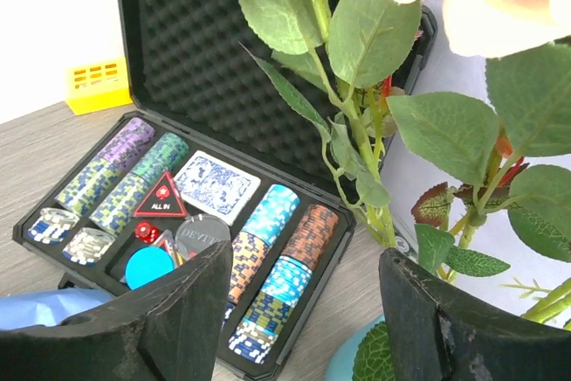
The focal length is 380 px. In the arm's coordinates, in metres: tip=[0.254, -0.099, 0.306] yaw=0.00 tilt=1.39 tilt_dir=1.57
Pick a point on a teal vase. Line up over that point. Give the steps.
Teal vase: at (338, 376)
Where the gripper would land: (309, 360)
Error right in the picture ≈ 0.027 m
Error up in the picture ≈ -0.020 m
Picture right, in the arm's axes = (cos(yaw), sin(yaw)) = (cos(0.00), sin(0.00)) = (1.000, 0.000)
Picture up, in the arm's axes = (-sin(yaw), cos(yaw)) = (0.000, 1.000)
Move = error right × picture right + error up × picture up = 0.027 × (1.000, 0.000) + (-0.020) × (0.000, 1.000) = (0.027, -0.020) m
New position = tip + move = (0.254, -0.099) + (0.027, -0.020) = (0.281, -0.119) m
Length of the move = √(0.027² + (-0.020)²) = 0.034 m
Lined up already (within 0.02 m)? 0.034 ≥ 0.02, so no
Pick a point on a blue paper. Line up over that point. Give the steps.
Blue paper: at (19, 310)
Where the gripper would land: (309, 360)
Error right in the picture ≈ -0.277 m
Error up in the picture ≈ 0.031 m
Picture right, in the arm's axes = (cos(yaw), sin(yaw)) = (cos(0.00), sin(0.00)) = (1.000, 0.000)
Picture up, in the arm's axes = (-sin(yaw), cos(yaw)) = (0.000, 1.000)
Move = error right × picture right + error up × picture up = -0.277 × (1.000, 0.000) + 0.031 × (0.000, 1.000) = (-0.277, 0.031) m
New position = tip + move = (0.254, -0.099) + (-0.277, 0.031) = (-0.023, -0.068) m
Length of the move = √((-0.277)² + 0.031²) = 0.279 m
Lined up already (within 0.02 m)? 0.279 ≥ 0.02, so no
